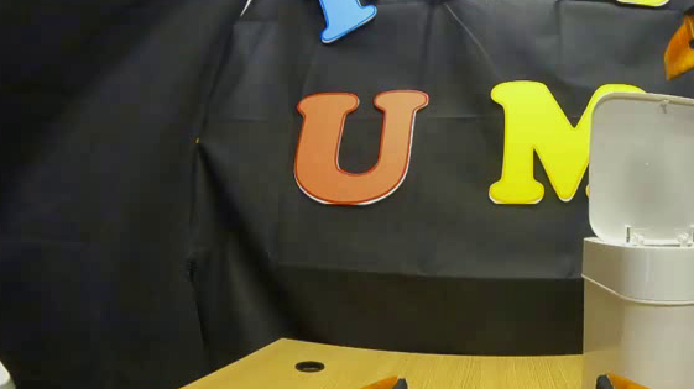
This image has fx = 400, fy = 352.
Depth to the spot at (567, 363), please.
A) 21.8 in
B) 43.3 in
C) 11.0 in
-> A)
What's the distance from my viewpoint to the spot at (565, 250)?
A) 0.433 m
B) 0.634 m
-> B)
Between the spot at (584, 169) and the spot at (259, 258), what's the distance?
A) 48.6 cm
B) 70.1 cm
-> B)
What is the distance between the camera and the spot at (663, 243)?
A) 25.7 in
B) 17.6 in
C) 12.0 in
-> C)
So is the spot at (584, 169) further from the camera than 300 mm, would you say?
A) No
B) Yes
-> B)
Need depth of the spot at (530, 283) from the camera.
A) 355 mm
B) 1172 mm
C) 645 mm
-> C)
